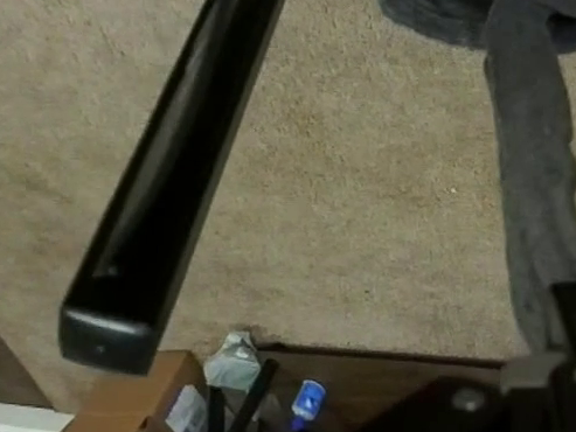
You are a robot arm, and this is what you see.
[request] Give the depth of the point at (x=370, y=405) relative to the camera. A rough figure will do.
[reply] That's 1.77 metres.
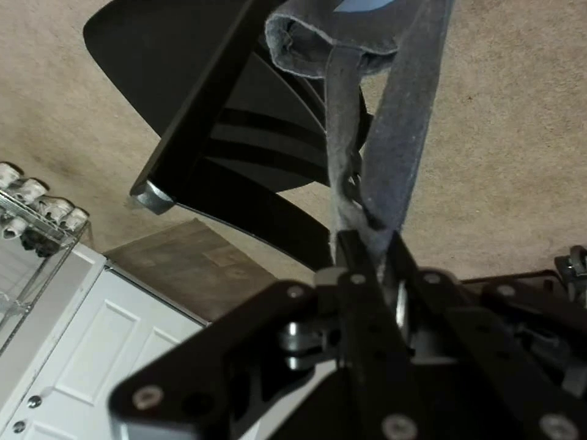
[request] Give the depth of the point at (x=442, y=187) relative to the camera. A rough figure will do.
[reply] That's 1.50 metres.
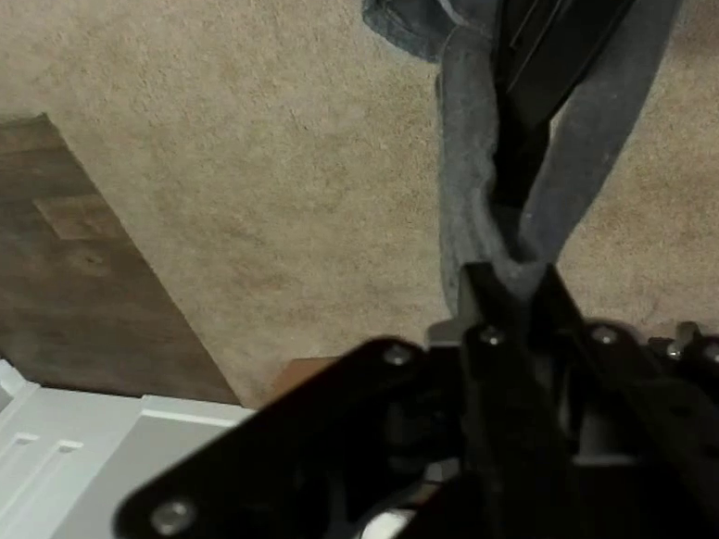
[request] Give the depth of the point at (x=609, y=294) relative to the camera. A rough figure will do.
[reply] That's 1.40 metres.
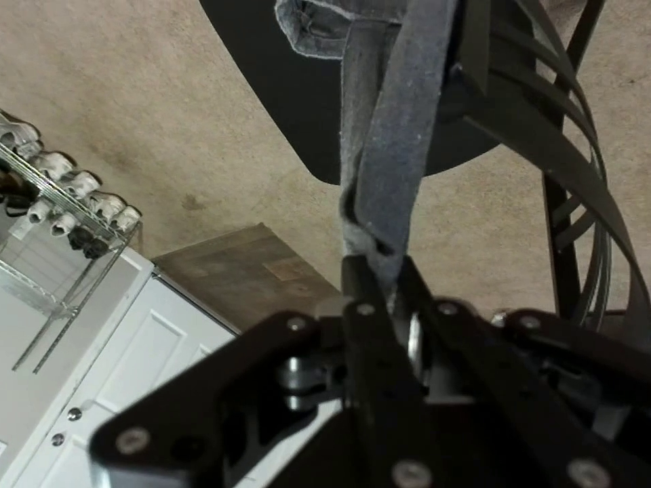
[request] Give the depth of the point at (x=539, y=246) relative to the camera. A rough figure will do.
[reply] That's 1.63 metres.
